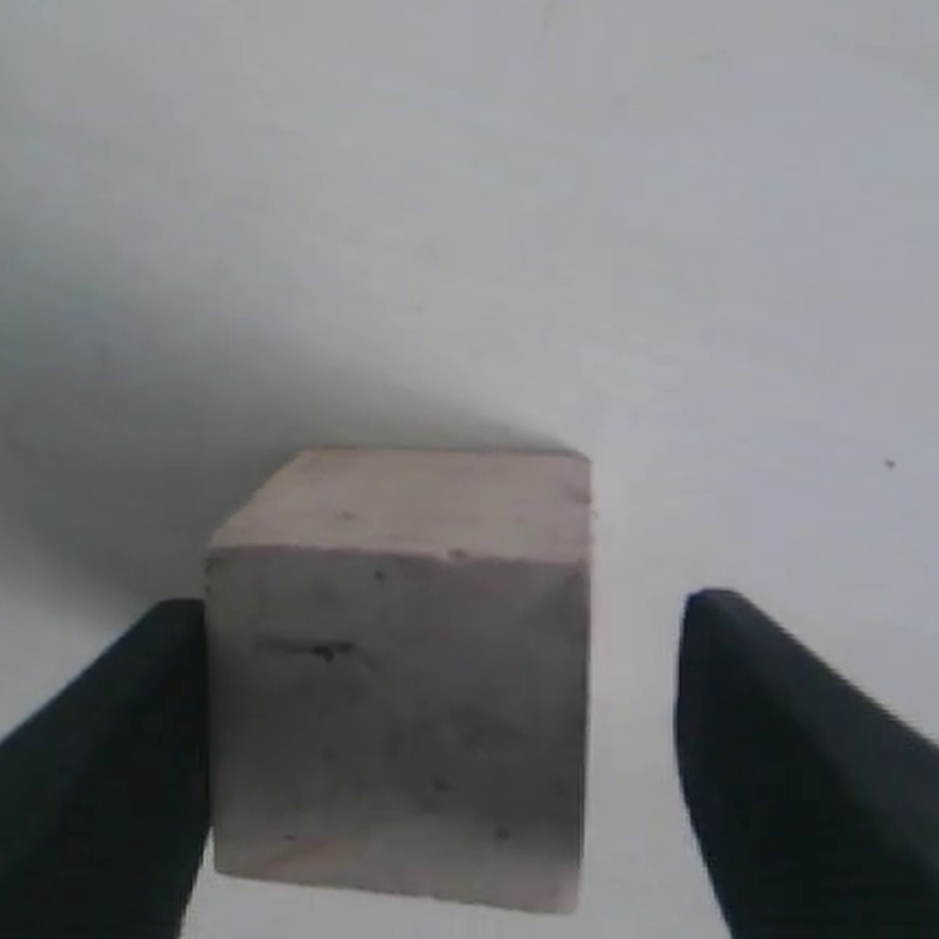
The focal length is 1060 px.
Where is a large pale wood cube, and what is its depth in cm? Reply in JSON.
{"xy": [399, 593], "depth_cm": 9.8}
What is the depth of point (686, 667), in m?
0.112
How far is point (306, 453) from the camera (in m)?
0.141
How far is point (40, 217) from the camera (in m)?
0.143
